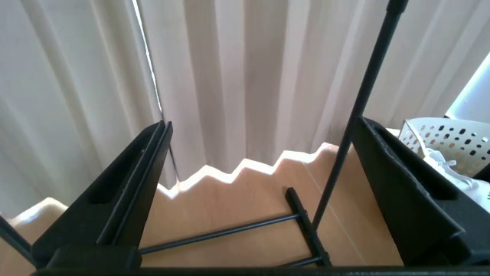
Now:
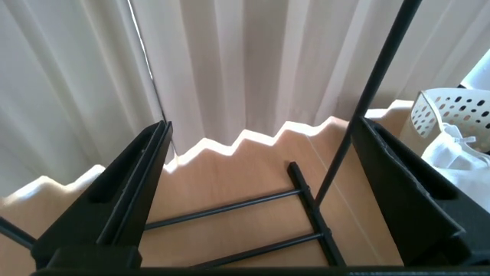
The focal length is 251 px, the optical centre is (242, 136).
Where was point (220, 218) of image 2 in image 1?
[220, 242]
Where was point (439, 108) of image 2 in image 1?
[425, 136]
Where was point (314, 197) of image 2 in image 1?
[311, 221]
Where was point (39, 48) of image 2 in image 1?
[63, 80]
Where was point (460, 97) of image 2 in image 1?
[443, 126]
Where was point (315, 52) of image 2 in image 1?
[308, 85]
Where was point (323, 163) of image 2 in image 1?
[319, 187]
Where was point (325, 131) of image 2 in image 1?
[320, 157]
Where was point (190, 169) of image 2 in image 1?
[191, 195]
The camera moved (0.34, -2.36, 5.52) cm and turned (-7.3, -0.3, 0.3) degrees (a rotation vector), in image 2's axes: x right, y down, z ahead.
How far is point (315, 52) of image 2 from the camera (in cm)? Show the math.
Same point in image 1: (308, 85)
Lens distortion: small
With the camera's turn undone = (308, 85) rotated by (7.3, 0.3, -0.3) degrees = (311, 50)
Parallax in x = 311 - 315 = -4 px, too small to triangulate
Depth ≈ 87.4 cm
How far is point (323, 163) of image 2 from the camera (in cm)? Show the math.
Same point in image 1: (319, 187)
Lens distortion: small
With the camera's turn undone = (319, 187) rotated by (7.3, 0.3, -0.3) degrees = (319, 154)
Parallax in y = 154 - 163 = -9 px, too small to triangulate
Depth ≈ 101.4 cm
